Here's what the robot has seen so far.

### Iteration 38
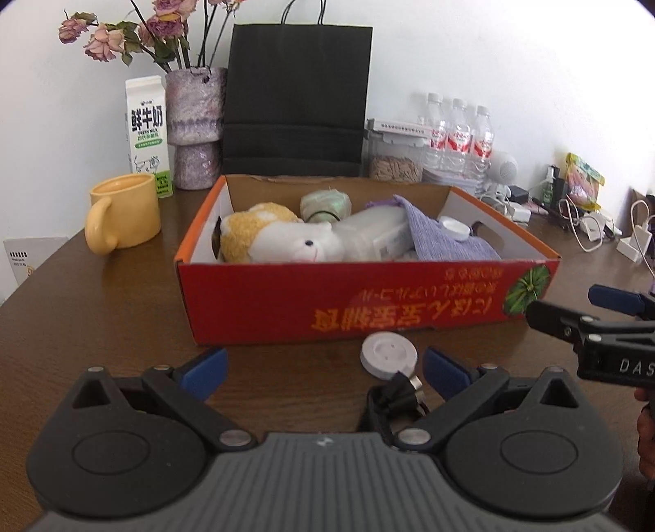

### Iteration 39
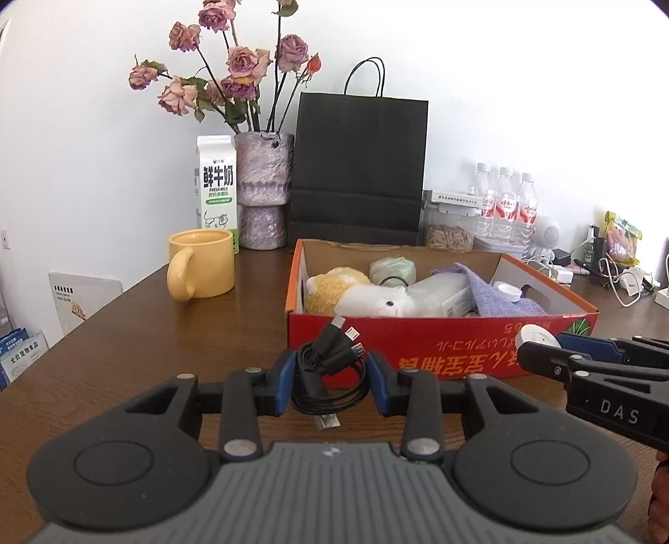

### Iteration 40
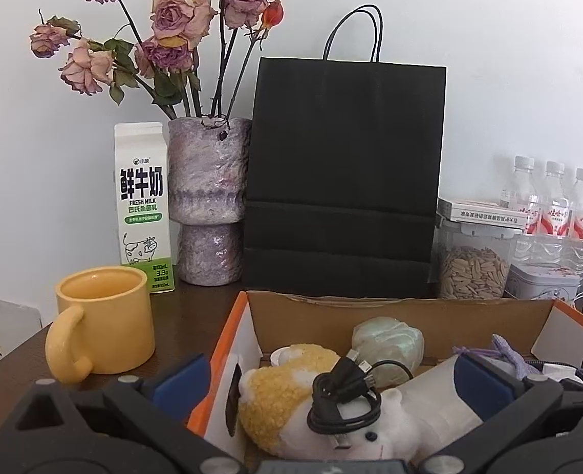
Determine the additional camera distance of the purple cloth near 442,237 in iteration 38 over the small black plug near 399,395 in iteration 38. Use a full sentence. The distance from the camera to the purple cloth near 442,237 in iteration 38 exceeds that to the small black plug near 399,395 in iteration 38 by 0.080 m.
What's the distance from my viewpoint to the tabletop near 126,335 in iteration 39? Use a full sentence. The camera is separated from the tabletop near 126,335 in iteration 39 by 0.289 m.
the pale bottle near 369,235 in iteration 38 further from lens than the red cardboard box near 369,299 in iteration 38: yes
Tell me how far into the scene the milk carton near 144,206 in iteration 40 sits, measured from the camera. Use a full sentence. Judging by eye, the milk carton near 144,206 in iteration 40 is 0.477 m from the camera.
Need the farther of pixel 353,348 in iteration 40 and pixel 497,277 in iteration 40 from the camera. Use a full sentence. Given pixel 353,348 in iteration 40 and pixel 497,277 in iteration 40, the farther one from the lens is pixel 497,277 in iteration 40.
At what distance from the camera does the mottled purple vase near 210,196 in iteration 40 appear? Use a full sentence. The mottled purple vase near 210,196 in iteration 40 appears at a camera distance of 0.506 m.
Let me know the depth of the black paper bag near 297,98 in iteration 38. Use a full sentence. In camera coordinates, the black paper bag near 297,98 in iteration 38 has a depth of 0.469 m.
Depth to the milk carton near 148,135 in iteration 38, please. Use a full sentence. The milk carton near 148,135 in iteration 38 appears at a camera distance of 0.426 m.
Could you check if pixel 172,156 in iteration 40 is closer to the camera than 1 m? yes
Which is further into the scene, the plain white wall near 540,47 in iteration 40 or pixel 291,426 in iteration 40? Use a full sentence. Checking the plain white wall near 540,47 in iteration 40 against pixel 291,426 in iteration 40, the farther from the camera turns out to be the plain white wall near 540,47 in iteration 40.
